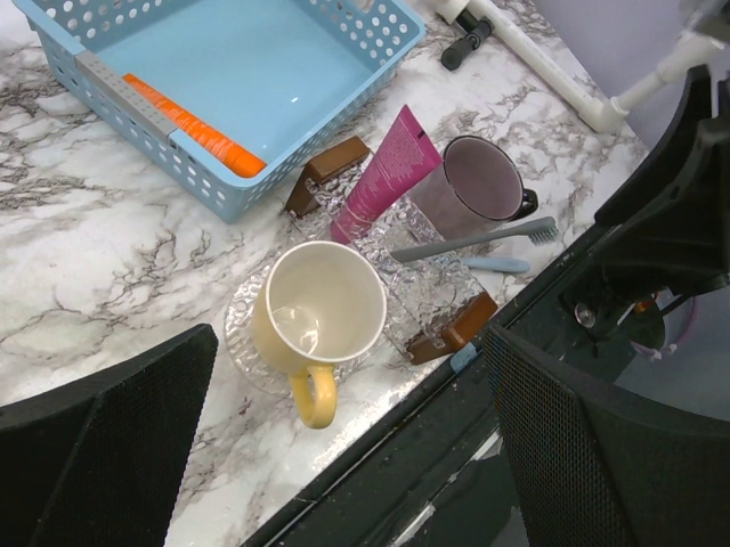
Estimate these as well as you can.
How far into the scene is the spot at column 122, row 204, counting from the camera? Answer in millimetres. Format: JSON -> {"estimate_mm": 356}
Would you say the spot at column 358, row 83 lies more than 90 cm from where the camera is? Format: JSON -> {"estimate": false}
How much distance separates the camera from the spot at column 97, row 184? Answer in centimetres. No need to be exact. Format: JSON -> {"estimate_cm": 35}
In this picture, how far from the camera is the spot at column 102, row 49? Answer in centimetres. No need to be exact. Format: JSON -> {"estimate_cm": 39}
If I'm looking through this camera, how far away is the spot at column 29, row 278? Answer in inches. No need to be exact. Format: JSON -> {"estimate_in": 12}
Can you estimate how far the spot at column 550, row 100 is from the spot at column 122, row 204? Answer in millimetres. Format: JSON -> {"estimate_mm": 593}
